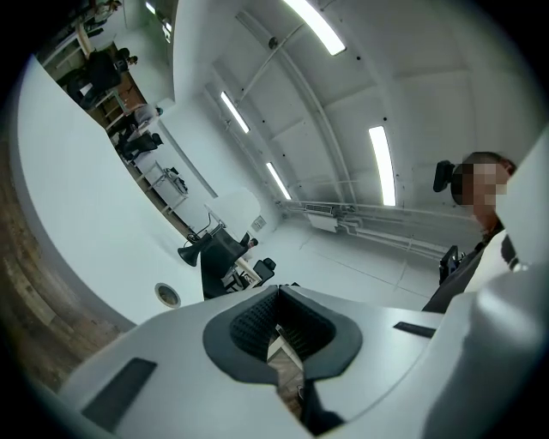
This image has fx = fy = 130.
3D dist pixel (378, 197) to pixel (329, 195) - 4.3 feet
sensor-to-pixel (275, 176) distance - 11.4 feet
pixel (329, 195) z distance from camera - 11.5 feet
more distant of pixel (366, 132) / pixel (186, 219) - pixel (186, 219)
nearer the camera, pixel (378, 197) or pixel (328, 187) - pixel (378, 197)
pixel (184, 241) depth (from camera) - 1.9 feet
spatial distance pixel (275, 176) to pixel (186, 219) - 10.1 feet
